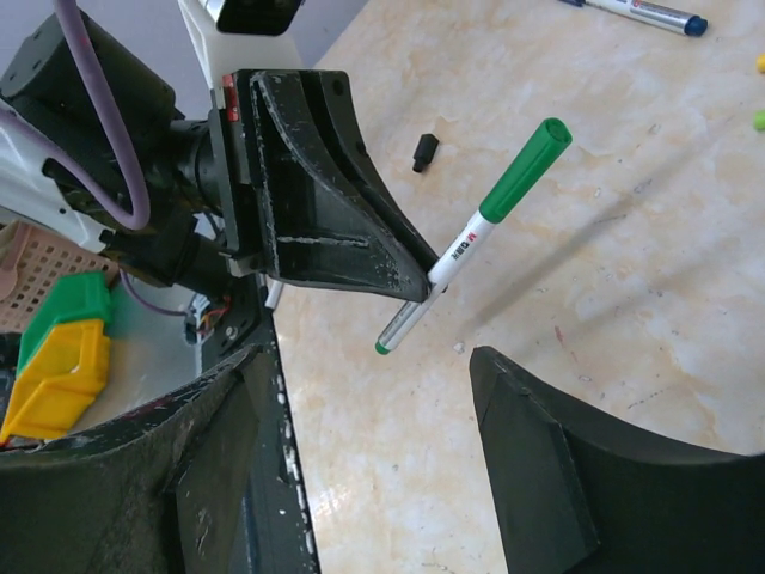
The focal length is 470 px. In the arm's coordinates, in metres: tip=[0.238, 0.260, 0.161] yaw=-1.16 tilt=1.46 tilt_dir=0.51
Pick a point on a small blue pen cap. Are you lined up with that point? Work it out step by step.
Small blue pen cap: pixel (697, 24)
Spot straight below the gripper: (552, 443)
Offset right in the image ≈ 0.139 m
Offset up in the image ≈ 0.217 m
Image right, in the arm's axes = (cos(yaw), sin(yaw)) = (cos(-1.16), sin(-1.16)) = (0.399, -0.917)
Image up, in the arm's axes = (-sin(yaw), cos(yaw)) = (0.917, 0.399)
Move = offset right * image right + offset up * image up = 0.139 * (0.399, -0.917) + 0.217 * (0.917, 0.399) = (0.254, -0.041) m
Target = tip + move = (0.238, 0.260) + (0.254, -0.041) = (0.492, 0.219) m
Distance to move = sqrt(0.254^2 + (-0.041)^2) = 0.257 m
Lined up (within 0.02 m)? 0.257 >= 0.02, so no
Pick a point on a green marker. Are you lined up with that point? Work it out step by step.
Green marker: pixel (551, 138)
Spot straight below the gripper: (552, 443)
Offset right in the image ≈ 0.067 m
Offset up in the image ≈ 0.062 m
Image right, in the arm's axes = (cos(yaw), sin(yaw)) = (cos(-1.16), sin(-1.16)) = (0.399, -0.917)
Image up, in the arm's axes = (-sin(yaw), cos(yaw)) = (0.917, 0.399)
Move = offset right * image right + offset up * image up = 0.067 * (0.399, -0.917) + 0.062 * (0.917, 0.399) = (0.084, -0.037) m
Target = tip + move = (0.238, 0.260) + (0.084, -0.037) = (0.322, 0.223) m
Distance to move = sqrt(0.084^2 + (-0.037)^2) = 0.092 m
Lined up (within 0.02 m)? 0.092 >= 0.02, so no
